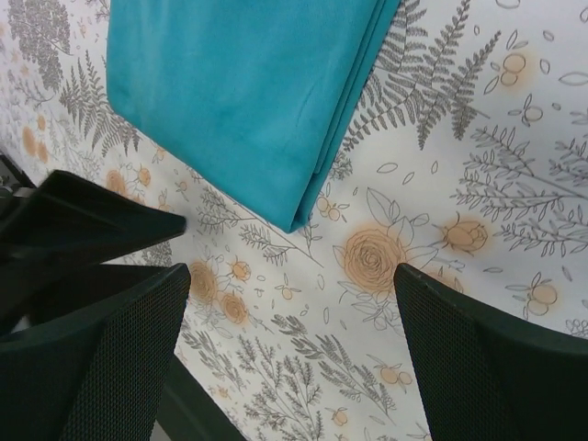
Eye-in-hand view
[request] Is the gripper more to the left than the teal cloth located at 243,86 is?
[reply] no
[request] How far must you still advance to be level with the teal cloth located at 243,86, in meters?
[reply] 0.133 m
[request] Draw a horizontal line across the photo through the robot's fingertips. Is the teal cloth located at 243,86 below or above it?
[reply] above
